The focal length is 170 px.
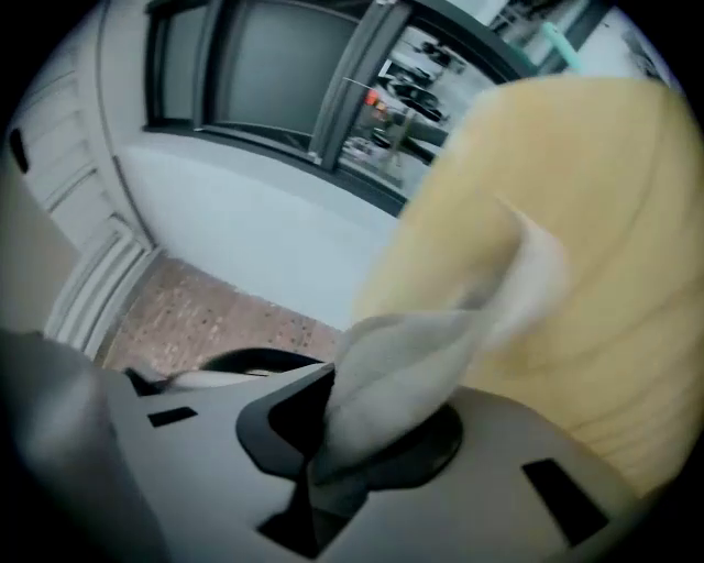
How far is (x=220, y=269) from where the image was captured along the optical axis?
3.762ft

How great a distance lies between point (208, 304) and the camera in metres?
1.153

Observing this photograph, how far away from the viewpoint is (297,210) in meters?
0.651

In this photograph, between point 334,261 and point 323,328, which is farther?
point 323,328

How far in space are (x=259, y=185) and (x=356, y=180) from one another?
0.481 metres

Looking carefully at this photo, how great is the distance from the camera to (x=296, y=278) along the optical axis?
1033 millimetres

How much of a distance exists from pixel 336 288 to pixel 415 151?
142.1 cm

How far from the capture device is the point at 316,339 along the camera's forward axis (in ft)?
4.638

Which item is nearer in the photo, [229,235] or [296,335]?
[229,235]

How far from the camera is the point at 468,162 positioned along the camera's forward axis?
0.164 metres

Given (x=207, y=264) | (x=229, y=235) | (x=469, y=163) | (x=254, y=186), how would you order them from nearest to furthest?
1. (x=469, y=163)
2. (x=254, y=186)
3. (x=229, y=235)
4. (x=207, y=264)

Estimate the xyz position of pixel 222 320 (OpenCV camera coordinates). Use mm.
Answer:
(-1076, 327, 1155)

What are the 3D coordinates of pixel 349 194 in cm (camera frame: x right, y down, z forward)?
(-1.7, -42.6, 75.8)

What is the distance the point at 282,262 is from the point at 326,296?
1.221 ft

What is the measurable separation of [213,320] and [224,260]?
534 millimetres

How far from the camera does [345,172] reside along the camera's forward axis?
799 millimetres

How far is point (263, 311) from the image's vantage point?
1.337 m
